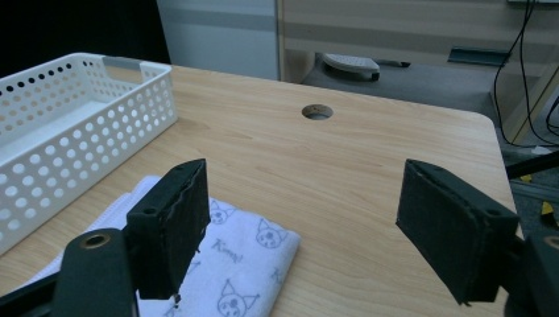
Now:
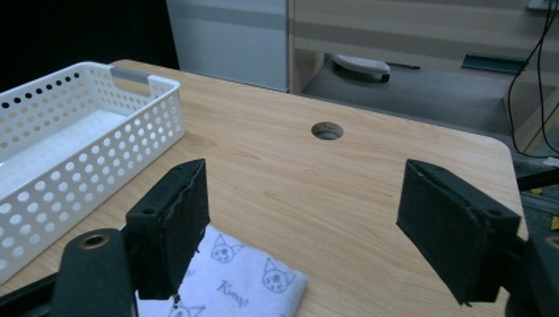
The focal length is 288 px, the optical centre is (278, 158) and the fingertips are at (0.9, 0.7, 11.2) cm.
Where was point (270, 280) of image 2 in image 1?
[264, 238]
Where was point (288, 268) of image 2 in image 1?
[281, 227]
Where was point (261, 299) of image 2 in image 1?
[255, 255]
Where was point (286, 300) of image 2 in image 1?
[280, 255]
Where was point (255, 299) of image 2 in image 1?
[249, 255]
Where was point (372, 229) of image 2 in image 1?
[362, 195]
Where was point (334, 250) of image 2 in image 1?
[326, 214]
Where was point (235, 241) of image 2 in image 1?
[228, 205]
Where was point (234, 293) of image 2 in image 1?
[228, 250]
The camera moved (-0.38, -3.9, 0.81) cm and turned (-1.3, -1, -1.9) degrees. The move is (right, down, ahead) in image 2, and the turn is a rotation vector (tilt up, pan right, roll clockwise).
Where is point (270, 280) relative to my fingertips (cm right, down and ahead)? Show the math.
In image 1: (264, 238)
Lens distortion: small
Corrected for the turn = (264, 238) rotated by (1.3, 1, 1.9) degrees = (267, 231)
Disparity in y = 231 - 280 = -49 px
Pixels from centre = 231 - 158 = 73 px
Depth = (focal length * move down - pixels from centre * move ahead) / disparity = (288 * (-3.9) - 73 * 0.81) / (-49) = (-1123.2 - 59.13) / (-49) = -1182.33 / (-49) = 24.1 cm
Right of the camera = (x - centre x) * depth / focal length = (270 - 278) * 24.1 / 288 = -0.7 cm
Down from the camera = (y - centre y) * depth / focal length = (280 - 158) * 24.1 / 288 = 10.2 cm
From the fingertips = (right, down, depth) - fingertips = (-0.7, 10.2, 24.1) - (0.9, 0.7, 11.2) = (-1.6, 9.5, 12.9) cm
Would closing now pinch that exact spot? no
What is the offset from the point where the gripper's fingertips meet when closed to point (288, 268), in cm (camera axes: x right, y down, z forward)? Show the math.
In image 1: (281, 227)
Lens distortion: small
Corrected for the turn = (281, 227) rotated by (1.3, 1, 1.9) degrees = (284, 220)
Disparity in y = 220 - 268 = -48 px
Pixels from centre = 220 - 158 = 62 px
Depth = (focal length * move down - pixels from centre * move ahead) / disparity = (288 * (-3.9) - 62 * 0.81) / (-48) = (-1123.2 - 50.22) / (-48) = -1173.42 / (-48) = 24.4 cm
Right of the camera = (x - centre x) * depth / focal length = (288 - 278) * 24.4 / 288 = 0.8 cm
Down from the camera = (y - centre y) * depth / focal length = (268 - 158) * 24.4 / 288 = 9.3 cm
From the fingertips = (right, down, depth) - fingertips = (0.8, 9.3, 24.4) - (0.9, 0.7, 11.2) = (-0.1, 8.6, 13.2) cm
Would closing now pinch that exact spot? no
